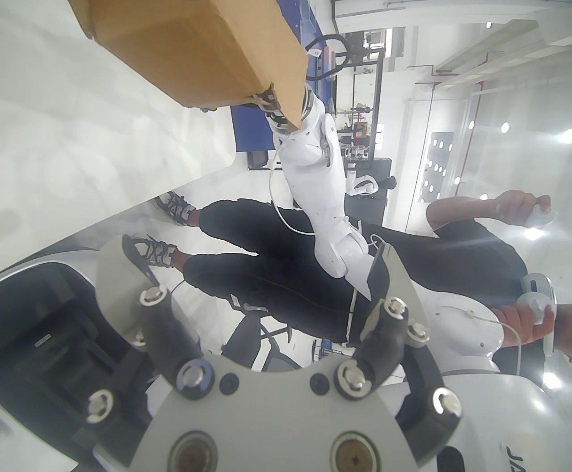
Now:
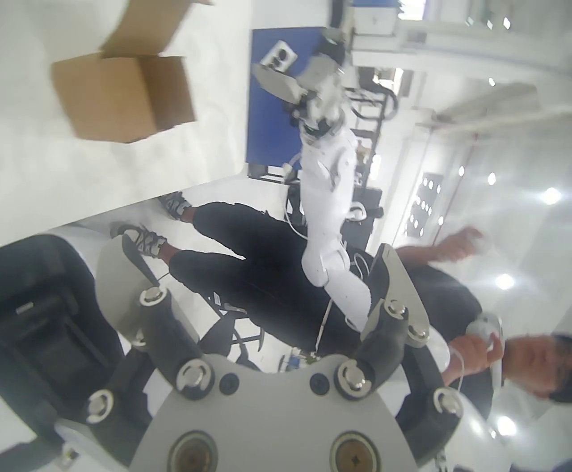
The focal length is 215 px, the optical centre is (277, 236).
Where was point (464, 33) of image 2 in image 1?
out of view
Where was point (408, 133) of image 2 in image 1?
[408, 94]
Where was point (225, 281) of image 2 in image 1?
[241, 281]
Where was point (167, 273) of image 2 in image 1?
[182, 281]
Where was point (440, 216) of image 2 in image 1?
[456, 175]
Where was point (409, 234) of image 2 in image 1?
[425, 200]
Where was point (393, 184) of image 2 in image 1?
[401, 151]
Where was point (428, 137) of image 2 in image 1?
[431, 95]
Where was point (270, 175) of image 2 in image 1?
[271, 163]
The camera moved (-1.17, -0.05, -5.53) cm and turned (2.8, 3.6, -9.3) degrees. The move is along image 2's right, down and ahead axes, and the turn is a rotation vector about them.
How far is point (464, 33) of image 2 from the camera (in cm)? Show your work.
In image 1: out of view, so can't triangulate
Depth by eye: about 360.5 cm
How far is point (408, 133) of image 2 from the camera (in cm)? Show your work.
In image 1: (408, 94)
Lens distortion: too large to triangulate
Depth by eye: about 617.2 cm
